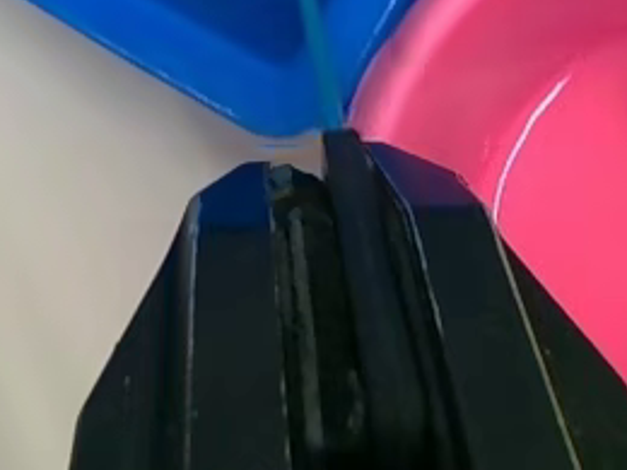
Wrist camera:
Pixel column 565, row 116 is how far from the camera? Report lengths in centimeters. Around 18.8 centimeters.
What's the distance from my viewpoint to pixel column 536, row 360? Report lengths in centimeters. Around 6.5 centimeters.
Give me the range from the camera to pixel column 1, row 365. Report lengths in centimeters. Around 23.5 centimeters.
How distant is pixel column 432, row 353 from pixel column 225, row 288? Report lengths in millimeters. Around 15 millimeters.
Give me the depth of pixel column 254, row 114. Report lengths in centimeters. Around 14.8 centimeters.
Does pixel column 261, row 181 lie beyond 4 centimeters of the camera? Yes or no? Yes.
